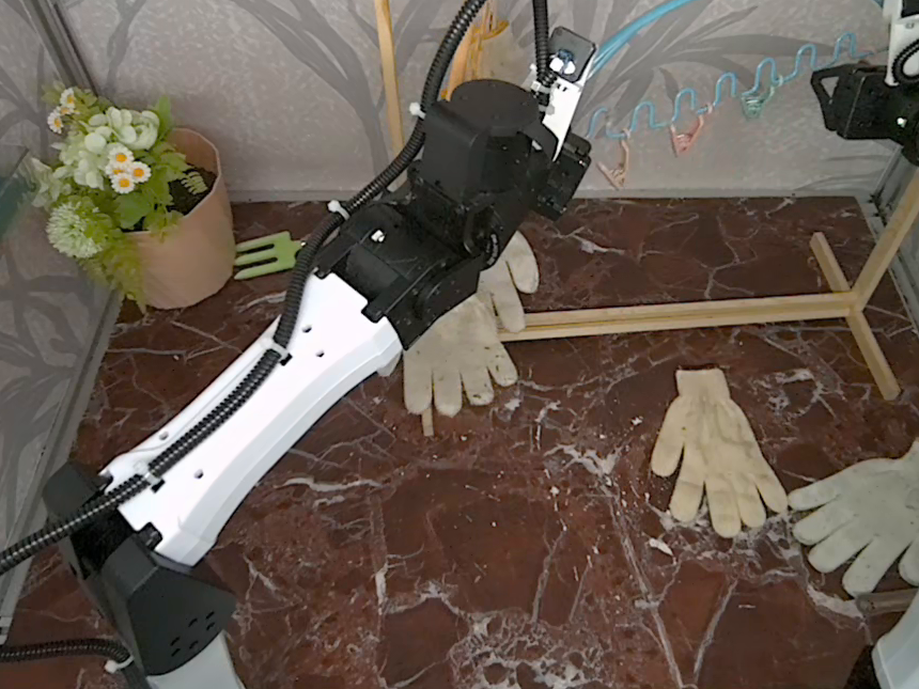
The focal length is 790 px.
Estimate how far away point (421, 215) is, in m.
0.52
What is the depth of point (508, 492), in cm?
92.5
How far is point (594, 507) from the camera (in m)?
0.92
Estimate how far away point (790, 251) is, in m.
1.16
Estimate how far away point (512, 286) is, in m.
0.89
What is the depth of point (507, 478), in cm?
93.8
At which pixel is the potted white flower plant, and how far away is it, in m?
(142, 197), 0.890 m
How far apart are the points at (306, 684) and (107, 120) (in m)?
0.63
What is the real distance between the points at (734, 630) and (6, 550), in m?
0.71
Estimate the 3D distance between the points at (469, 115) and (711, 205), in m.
0.83
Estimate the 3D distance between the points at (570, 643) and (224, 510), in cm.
50.4
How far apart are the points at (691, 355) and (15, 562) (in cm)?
83.0
